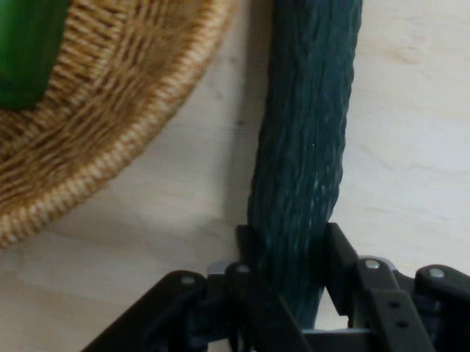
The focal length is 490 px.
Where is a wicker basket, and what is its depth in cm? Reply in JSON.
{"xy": [109, 123], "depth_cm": 20.6}
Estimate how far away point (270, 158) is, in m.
0.187
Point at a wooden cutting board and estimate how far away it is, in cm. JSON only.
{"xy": [412, 164], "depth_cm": 22.8}
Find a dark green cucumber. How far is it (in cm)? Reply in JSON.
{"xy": [306, 123], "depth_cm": 18.1}
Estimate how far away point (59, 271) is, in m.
0.212
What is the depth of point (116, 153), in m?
0.149
